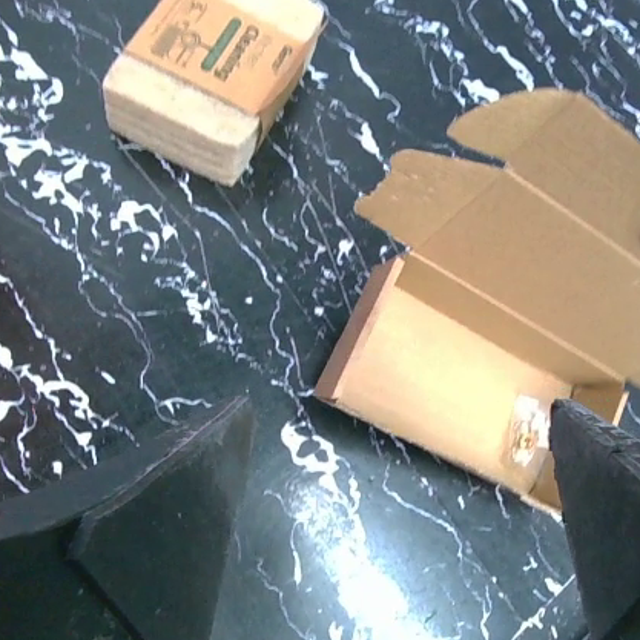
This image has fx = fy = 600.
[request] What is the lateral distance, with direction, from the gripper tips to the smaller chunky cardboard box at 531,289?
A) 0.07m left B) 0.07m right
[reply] B)
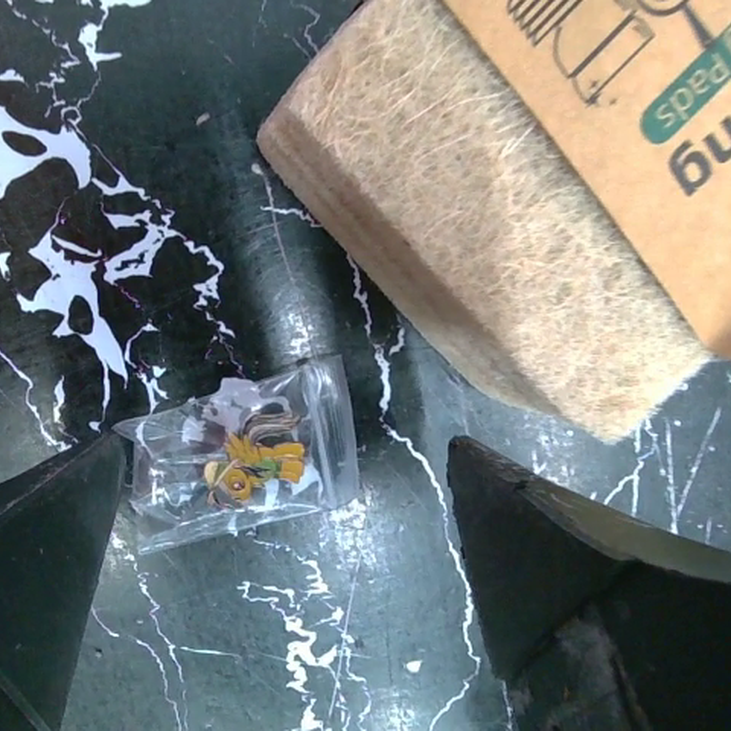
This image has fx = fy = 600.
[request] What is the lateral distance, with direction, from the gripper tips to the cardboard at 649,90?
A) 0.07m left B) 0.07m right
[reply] B)
